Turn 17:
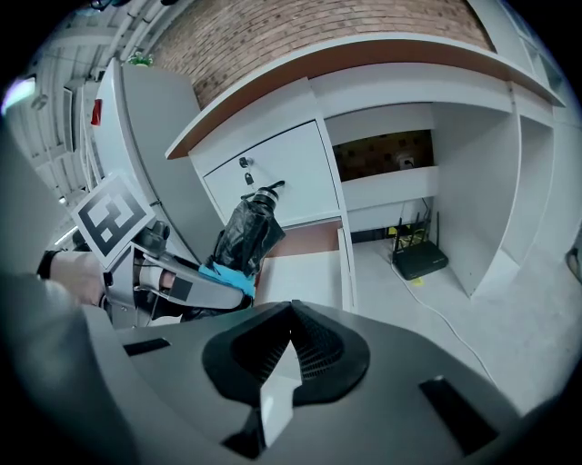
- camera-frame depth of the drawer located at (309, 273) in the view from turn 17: 377 millimetres.
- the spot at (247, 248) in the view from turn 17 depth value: 146 millimetres.
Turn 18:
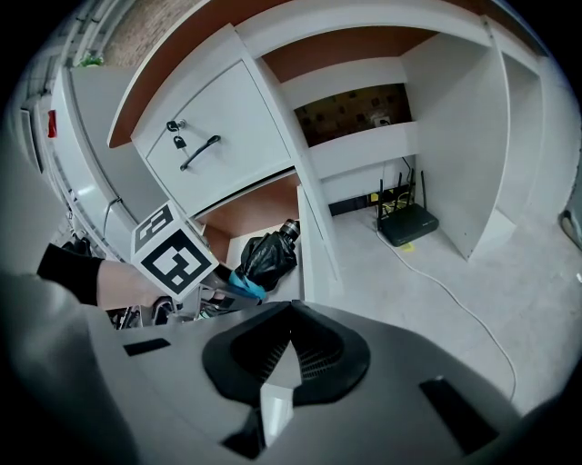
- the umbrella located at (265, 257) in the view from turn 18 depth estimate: 208 millimetres.
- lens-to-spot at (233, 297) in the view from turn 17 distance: 136 millimetres.
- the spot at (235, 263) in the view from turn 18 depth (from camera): 361 millimetres.
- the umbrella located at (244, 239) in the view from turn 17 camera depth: 145 millimetres.
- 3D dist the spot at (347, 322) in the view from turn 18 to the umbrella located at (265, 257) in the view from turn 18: 157 millimetres.
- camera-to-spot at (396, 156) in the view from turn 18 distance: 473 millimetres.
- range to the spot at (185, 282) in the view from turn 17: 102 millimetres.
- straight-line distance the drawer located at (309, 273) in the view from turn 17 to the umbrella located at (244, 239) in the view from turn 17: 275 millimetres.
